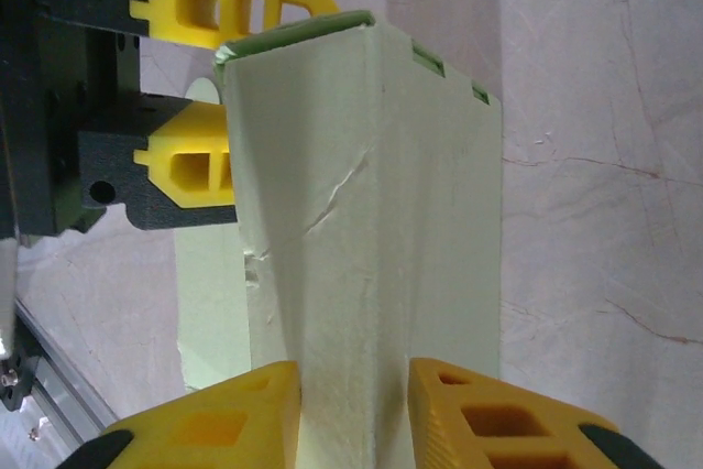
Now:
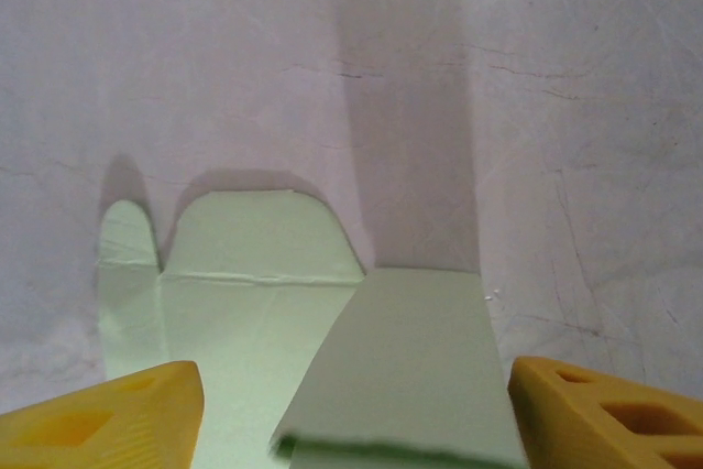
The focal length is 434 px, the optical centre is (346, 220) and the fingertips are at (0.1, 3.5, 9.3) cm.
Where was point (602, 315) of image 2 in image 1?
[663, 154]
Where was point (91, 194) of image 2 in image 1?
[181, 70]
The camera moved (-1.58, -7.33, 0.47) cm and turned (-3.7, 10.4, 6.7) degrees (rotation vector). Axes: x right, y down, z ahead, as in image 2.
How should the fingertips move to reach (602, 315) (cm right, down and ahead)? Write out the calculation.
Same point in image 1: (663, 154)
Lens distortion: small
With the camera's turn undone = (663, 154) rotated by (3.7, -10.4, -6.7) degrees = (549, 104)
Shift in y = 104 − 315 = -211 px
Pixels from centre = 104 − 220 = -116 px
Depth = (focal length × move down − pixels from centre × move ahead) ÷ shift = (434 × (-7.33) − (-116) × 0.47) ÷ (-211) = (-3181.22 − (-54.52)) ÷ (-211) = -3126.7 ÷ (-211) = 14.8 cm
Right of the camera = (x − centre x) × depth ÷ focal length = (602 − 346) × 14.8 ÷ 434 = 8.7 cm
Down from the camera = (y − centre y) × depth ÷ focal length = (315 − 220) × 14.8 ÷ 434 = 3.2 cm
Offset = (right, down, depth) − fingertips = (8.7, 3.2, 14.8) − (0.1, 3.5, 9.3) = (8.6, -0.3, 5.5) cm
Between the fingers? no
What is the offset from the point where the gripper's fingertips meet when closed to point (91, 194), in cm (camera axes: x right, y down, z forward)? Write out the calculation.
Same point in image 1: (181, 70)
Lens distortion: small
With the camera's turn undone = (181, 70) rotated by (3.7, -10.4, -6.7) degrees = (56, 49)
Shift in y = 49 − 194 = -145 px
Pixels from centre = 49 − 220 = -171 px
Depth = (focal length × move down − pixels from centre × move ahead) ÷ shift = (434 × (-7.33) − (-171) × 0.47) ÷ (-145) = (-3181.22 − (-80.37)) ÷ (-145) = -3100.85 ÷ (-145) = 21.4 cm
Right of the camera = (x − centre x) × depth ÷ focal length = (91 − 346) × 21.4 ÷ 434 = -12.6 cm
Down from the camera = (y − centre y) × depth ÷ focal length = (194 − 220) × 21.4 ÷ 434 = -1.3 cm
Offset = (right, down, depth) − fingertips = (-12.6, -1.3, 21.4) − (0.1, 3.5, 9.3) = (-12.7, -4.8, 12.1) cm
Between the fingers? no
